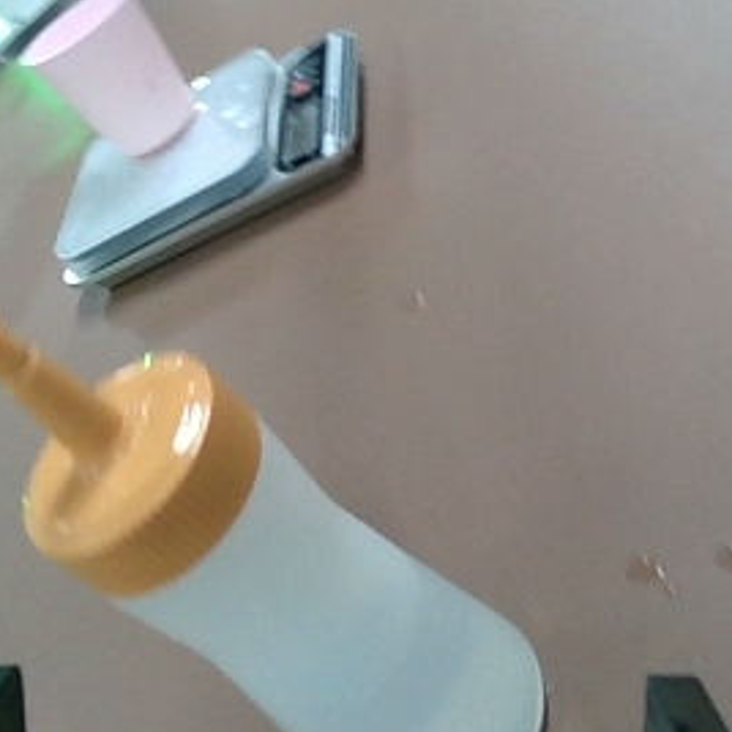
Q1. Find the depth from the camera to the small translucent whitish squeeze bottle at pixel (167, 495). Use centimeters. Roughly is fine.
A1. Roughly 21 centimeters

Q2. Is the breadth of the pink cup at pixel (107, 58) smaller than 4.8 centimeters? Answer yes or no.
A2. No

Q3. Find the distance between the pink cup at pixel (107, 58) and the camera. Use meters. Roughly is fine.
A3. Roughly 0.60 meters

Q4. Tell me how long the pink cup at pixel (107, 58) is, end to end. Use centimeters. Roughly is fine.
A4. Roughly 10 centimeters

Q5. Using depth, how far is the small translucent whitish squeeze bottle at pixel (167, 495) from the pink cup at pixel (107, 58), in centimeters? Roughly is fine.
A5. Roughly 45 centimeters

